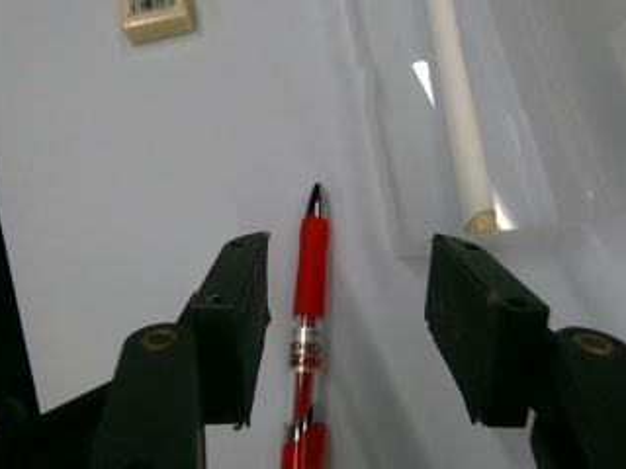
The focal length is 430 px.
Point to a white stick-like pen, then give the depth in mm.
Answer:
(454, 108), 182 mm

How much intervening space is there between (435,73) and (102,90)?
15.9cm

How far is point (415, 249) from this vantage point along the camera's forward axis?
170mm

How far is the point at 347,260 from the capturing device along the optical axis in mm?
172

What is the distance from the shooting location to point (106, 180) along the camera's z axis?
190 mm

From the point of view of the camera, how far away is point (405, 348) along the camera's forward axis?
0.16m

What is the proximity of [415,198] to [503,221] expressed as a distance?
0.04m

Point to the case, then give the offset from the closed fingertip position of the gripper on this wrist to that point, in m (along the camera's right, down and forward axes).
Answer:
(519, 126), offset (0.082, -0.053, 0.072)

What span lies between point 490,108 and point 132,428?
0.19 m

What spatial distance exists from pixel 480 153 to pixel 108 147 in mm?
164

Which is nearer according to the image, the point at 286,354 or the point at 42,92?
the point at 286,354

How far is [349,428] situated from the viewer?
6.01 inches

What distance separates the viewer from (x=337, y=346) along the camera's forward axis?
0.16 meters

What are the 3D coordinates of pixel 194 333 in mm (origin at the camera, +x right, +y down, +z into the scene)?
(-20, 17, 72)

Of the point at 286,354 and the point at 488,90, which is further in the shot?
the point at 488,90

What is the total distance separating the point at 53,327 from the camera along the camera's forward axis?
171 millimetres

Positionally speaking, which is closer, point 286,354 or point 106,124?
point 286,354

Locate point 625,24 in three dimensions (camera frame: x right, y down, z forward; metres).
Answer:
(0.123, -0.083, 0.168)

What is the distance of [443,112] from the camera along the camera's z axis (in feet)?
0.62

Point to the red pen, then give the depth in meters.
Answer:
(312, 284), 0.160 meters
